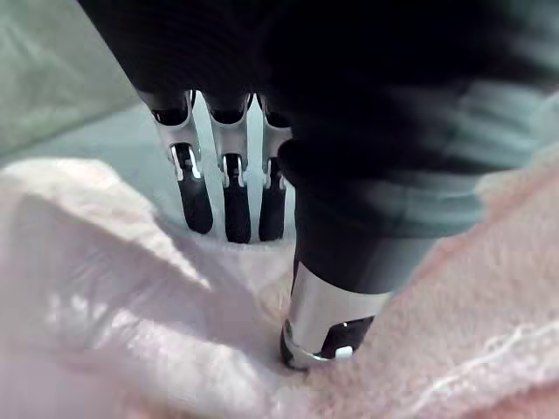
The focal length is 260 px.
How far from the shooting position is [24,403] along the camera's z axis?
112 millimetres

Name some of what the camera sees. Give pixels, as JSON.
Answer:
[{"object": "pink towel", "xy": [132, 332]}]

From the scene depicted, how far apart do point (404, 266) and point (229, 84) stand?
0.219ft

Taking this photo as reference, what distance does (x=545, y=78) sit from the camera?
0.143 ft

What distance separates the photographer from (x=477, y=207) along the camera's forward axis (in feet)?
0.20

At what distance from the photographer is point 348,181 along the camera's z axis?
58 millimetres

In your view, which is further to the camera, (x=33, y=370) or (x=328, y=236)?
(x=33, y=370)

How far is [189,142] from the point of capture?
126mm

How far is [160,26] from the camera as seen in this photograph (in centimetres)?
6.1

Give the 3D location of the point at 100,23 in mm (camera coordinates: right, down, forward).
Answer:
(-46, -48, 64)

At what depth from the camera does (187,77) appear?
74mm

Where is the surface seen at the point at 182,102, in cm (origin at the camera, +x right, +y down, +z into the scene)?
(-4.1, -4.6, 10.5)

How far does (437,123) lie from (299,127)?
0.03m

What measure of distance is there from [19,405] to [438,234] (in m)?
0.18

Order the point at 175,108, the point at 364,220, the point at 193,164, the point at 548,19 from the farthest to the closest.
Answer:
the point at 193,164 > the point at 175,108 > the point at 364,220 > the point at 548,19

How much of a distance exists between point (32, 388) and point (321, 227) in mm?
152

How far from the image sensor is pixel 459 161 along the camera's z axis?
51 mm

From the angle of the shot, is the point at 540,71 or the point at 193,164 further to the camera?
the point at 193,164
